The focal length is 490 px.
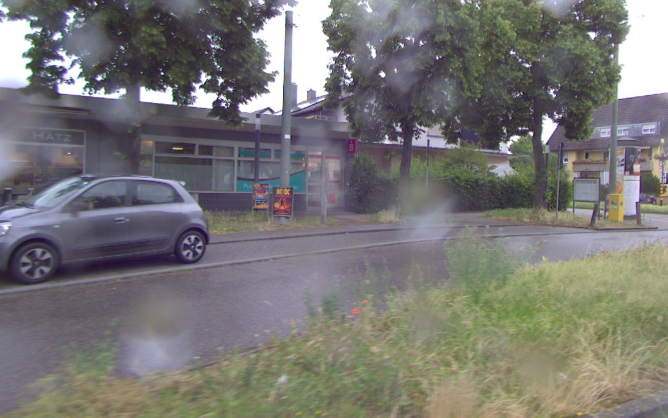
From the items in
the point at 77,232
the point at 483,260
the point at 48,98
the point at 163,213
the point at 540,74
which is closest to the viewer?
the point at 483,260

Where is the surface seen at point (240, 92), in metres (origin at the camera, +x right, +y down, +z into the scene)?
(-2.77, -3.31, 14.48)

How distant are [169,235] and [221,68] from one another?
22.0 feet

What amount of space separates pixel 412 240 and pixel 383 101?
24.2 feet

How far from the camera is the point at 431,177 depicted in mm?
24908

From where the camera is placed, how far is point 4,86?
50.9 ft

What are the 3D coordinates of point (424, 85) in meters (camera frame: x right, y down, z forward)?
(3.01, -3.93, 16.03)

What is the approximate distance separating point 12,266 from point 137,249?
178 cm

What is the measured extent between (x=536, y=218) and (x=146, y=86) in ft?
51.1

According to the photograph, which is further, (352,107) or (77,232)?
(352,107)

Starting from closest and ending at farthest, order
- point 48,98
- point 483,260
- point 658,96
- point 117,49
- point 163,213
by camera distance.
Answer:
1. point 483,260
2. point 163,213
3. point 117,49
4. point 48,98
5. point 658,96

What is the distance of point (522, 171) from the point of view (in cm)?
2906

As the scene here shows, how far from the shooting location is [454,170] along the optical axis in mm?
25675

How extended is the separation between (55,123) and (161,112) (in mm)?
3612

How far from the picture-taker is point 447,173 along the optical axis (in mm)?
25577

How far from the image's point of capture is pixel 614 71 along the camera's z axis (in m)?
19.0

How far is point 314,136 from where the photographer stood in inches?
886

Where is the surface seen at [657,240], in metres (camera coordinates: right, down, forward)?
(6.04, 0.57, 9.08)

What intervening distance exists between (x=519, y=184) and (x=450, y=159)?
407cm

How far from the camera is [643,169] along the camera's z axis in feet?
174

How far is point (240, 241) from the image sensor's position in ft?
36.8

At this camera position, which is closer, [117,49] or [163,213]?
[163,213]

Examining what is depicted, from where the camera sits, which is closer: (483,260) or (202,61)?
(483,260)
